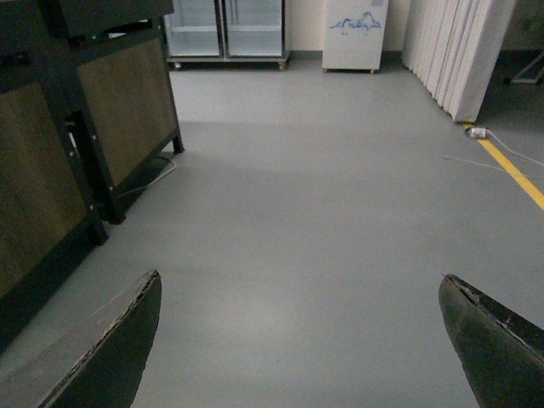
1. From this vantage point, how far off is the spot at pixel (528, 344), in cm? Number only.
7.0
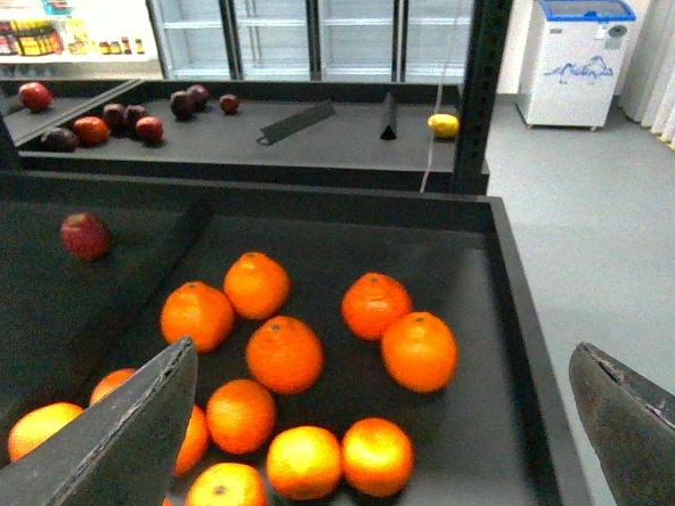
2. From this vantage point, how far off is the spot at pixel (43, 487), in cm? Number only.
6.1
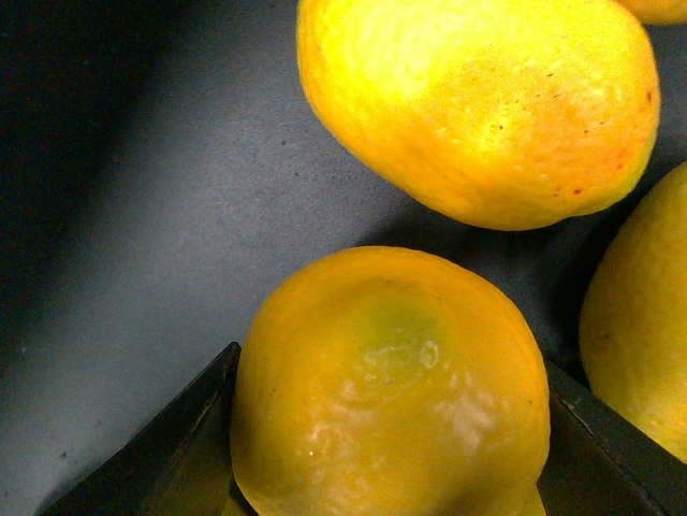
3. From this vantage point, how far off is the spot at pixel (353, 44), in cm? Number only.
7.6
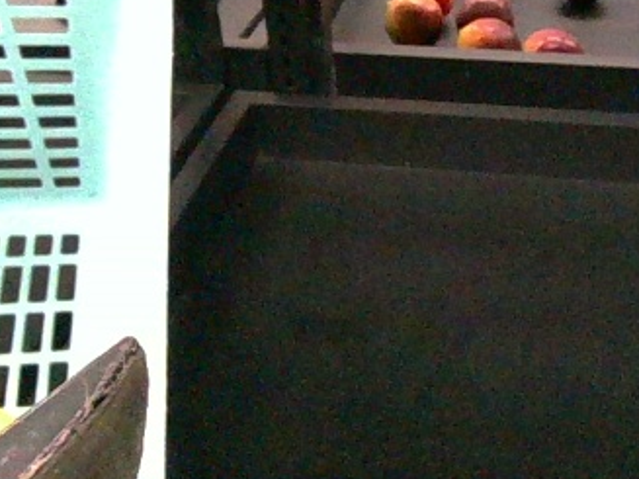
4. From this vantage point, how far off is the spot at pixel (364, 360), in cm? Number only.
62.4
